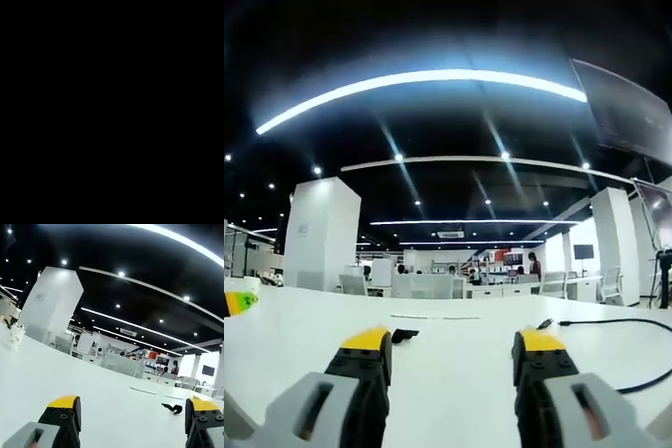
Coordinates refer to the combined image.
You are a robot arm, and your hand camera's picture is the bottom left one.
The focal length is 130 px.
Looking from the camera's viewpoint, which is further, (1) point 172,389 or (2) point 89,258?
(2) point 89,258

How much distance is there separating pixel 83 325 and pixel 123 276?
3388 millimetres

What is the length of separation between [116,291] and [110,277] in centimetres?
62.9

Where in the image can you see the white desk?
(17, 388)

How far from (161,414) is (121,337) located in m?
5.340

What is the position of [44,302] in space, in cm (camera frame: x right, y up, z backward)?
(-163.2, 78.6, -271.0)

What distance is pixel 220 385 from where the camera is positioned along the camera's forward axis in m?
2.943

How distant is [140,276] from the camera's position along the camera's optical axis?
9.743 feet

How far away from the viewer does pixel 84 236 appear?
2203 mm

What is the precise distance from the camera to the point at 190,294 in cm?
277.3

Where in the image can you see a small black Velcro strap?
[172, 409]

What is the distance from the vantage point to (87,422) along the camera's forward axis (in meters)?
0.170

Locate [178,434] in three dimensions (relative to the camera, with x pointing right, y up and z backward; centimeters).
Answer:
(11.9, -19.1, -16.8)

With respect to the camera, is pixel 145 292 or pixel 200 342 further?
pixel 200 342

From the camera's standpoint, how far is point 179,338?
5.193 metres

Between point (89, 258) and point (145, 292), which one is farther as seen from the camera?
point (145, 292)

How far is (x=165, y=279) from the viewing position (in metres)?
2.726

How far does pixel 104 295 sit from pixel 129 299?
0.965 meters

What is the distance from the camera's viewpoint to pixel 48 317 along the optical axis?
2.655m
